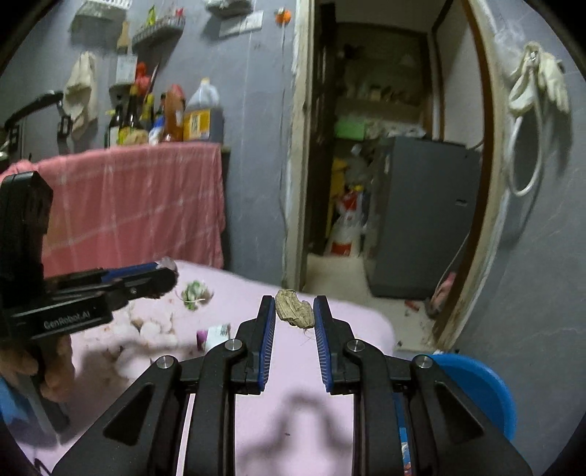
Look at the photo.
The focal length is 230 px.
<question>Please verify whether the lens is less than 20 cm from the surface at (334,305). (Y/N)</question>
<answer>N</answer>
<question>The surface at (478,173) to the surface at (264,239), how far?</question>
<answer>roughly 107.8 cm</answer>
<question>Say which is nearer to the lens: the surface at (285,402) or the surface at (478,173).</question>
<answer>The surface at (285,402) is closer.</answer>
